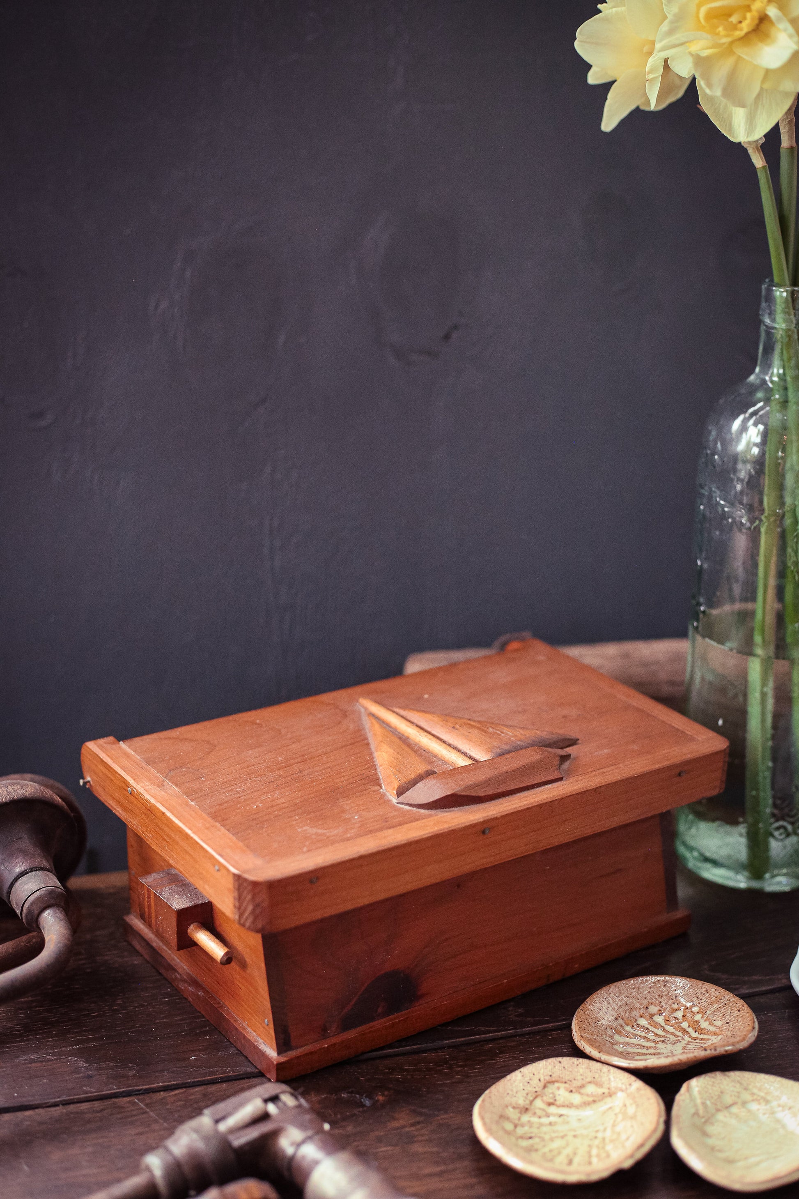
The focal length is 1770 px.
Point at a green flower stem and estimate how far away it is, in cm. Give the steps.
Location: (763, 579)
Endpoints: (757, 873), (763, 166)
Span in the image = √((763 − 757)² + (873 − 166)²) = 707 px
Physical span ≈ 31.6 cm
Depth = focal length × physical span ÷ span in the image = 1770 × 31.6 ÷ 707 = 79.1 cm
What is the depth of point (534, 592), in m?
0.968
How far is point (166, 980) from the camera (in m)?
0.741
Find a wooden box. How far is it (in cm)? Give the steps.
Location: (404, 847)
Endpoints: (131, 904), (720, 779)
Span in the image = √((720 − 131)² + (904 − 779)²) = 602 px
Physical span ≈ 24.2 cm
Depth = focal length × physical span ÷ span in the image = 1770 × 24.2 ÷ 602 = 71.2 cm
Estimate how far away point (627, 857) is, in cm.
75.1
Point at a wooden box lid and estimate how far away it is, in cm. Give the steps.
Location: (336, 808)
Endpoints: (129, 822), (724, 741)
Span in the image = √((724 − 129)² + (822 − 741)²) = 600 px
Physical span ≈ 24.1 cm
Depth = focal length × physical span ÷ span in the image = 1770 × 24.1 ÷ 600 = 71.1 cm
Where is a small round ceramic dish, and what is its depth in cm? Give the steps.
Location: (568, 1120)
Endpoints: (472, 1120), (664, 1120)
Span in the image = 664 − 472 = 192 px
Physical span ≈ 7.0 cm
Depth = focal length × physical span ÷ span in the image = 1770 × 7.0 ÷ 192 = 64.5 cm
